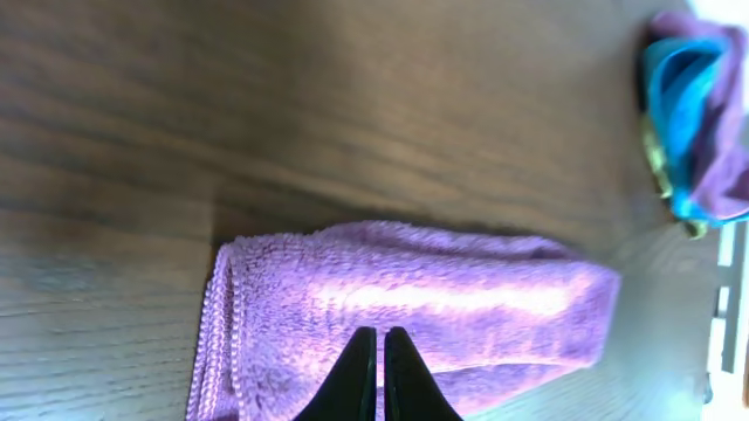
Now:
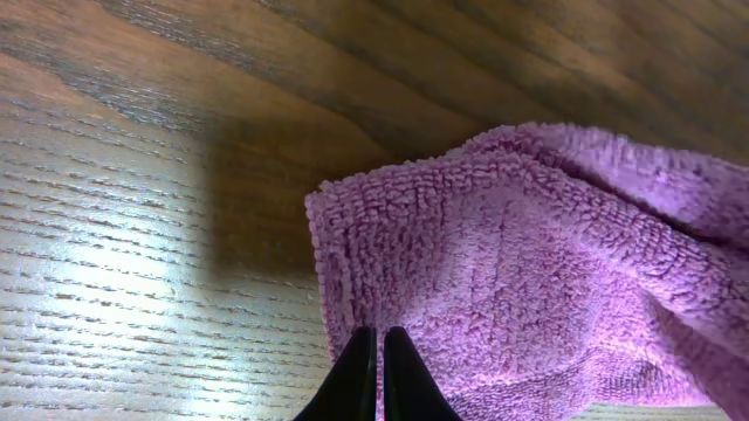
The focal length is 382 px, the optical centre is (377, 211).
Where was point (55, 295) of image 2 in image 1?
out of view
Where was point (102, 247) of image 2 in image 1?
out of view
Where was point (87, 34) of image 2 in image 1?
out of view
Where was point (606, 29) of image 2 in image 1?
[189, 110]
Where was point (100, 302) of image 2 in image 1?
out of view
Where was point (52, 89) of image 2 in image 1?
out of view
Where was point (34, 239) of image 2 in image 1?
out of view
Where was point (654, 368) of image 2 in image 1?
hidden
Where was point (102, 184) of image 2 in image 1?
out of view
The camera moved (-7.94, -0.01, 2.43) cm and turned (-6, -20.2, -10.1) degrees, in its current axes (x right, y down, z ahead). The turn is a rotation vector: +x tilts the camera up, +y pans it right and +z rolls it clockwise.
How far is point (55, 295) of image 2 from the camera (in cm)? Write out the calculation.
Match in image 1: out of view, so can't triangulate
Estimated depth ≈ 9.0 cm
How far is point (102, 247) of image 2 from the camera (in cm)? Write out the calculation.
Match in image 1: out of view, so can't triangulate
Estimated depth ≈ 9.0 cm
